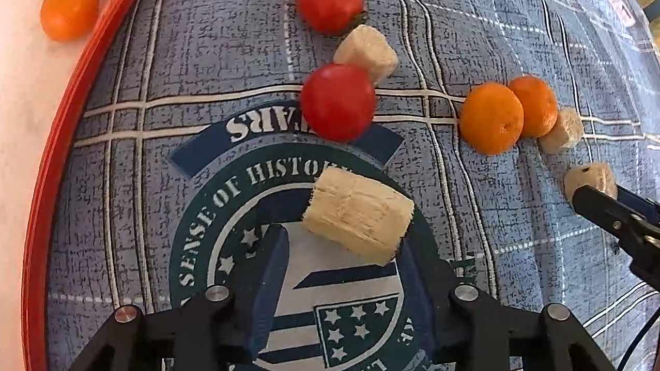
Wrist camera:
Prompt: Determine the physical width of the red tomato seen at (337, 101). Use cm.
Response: 3.1 cm

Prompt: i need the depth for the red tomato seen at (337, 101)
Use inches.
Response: 4.9 in

